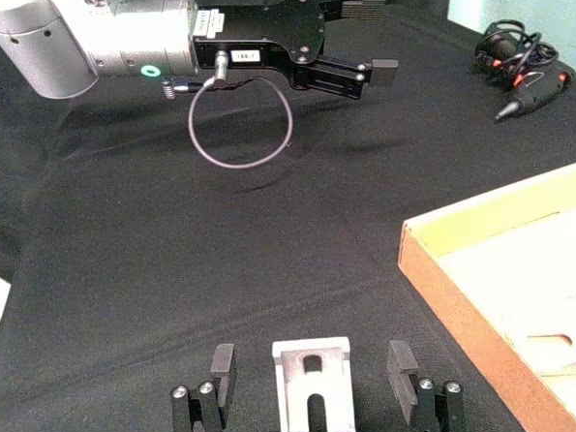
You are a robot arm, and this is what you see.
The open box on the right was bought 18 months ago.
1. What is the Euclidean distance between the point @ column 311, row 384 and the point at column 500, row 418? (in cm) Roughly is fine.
9
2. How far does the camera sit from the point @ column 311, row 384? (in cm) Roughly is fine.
19
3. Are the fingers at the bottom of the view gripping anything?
No, nothing is gripped
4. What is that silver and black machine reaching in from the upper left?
A robot arm
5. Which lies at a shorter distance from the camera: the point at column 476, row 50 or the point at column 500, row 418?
point at column 500, row 418
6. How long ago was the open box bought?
The open box was bought 18 months ago.
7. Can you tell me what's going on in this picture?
A silver and black robot arm reaches over a surface covered in black cloth, with an open box on the right, a bundled black cable in the far corner, and gripper fingers around a slotted metal piece in the foreground.
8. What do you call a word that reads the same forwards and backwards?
A palindrome
